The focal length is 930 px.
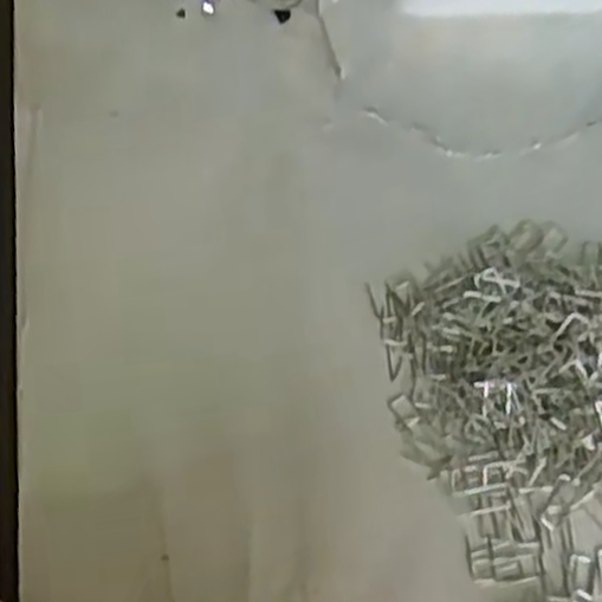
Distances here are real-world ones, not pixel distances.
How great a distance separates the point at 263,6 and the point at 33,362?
6.89 inches

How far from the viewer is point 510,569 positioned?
30.7 cm

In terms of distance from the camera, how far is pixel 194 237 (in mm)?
344

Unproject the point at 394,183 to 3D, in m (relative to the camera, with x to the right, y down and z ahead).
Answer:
(0.034, -0.043, 0.365)

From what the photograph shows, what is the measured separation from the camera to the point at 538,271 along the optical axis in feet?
1.172

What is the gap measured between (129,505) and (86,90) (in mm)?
161

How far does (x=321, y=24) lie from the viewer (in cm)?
39.6

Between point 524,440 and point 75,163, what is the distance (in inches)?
7.50

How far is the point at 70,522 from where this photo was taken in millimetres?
291

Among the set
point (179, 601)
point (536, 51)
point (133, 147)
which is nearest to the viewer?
point (179, 601)

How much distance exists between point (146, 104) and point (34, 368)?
117 mm

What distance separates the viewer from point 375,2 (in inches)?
15.68

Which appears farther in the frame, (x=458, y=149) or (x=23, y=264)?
(x=458, y=149)

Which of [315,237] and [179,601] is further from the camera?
[315,237]

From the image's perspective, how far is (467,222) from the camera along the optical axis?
14.32 inches

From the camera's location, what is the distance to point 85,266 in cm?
32.8

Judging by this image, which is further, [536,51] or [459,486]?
[536,51]

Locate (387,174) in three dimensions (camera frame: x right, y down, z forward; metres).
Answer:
(0.032, -0.047, 0.367)

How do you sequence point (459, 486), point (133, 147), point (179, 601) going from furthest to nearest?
point (133, 147) > point (459, 486) > point (179, 601)

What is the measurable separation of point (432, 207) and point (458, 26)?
0.083 meters

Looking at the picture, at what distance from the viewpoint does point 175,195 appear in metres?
0.354

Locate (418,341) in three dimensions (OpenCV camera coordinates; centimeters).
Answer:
(4.1, 1.5, 33.9)

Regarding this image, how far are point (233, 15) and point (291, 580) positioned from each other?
225 millimetres
